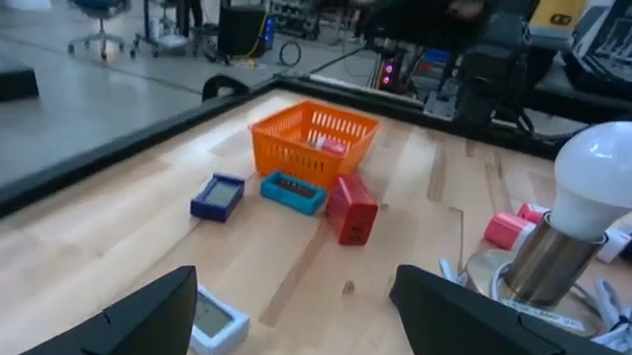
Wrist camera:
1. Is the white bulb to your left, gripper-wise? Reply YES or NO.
NO
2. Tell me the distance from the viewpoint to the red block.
0.324 m
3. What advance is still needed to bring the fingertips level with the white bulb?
0.130 m
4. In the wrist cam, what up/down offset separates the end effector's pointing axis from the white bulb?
up: 0.005 m
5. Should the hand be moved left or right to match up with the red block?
right
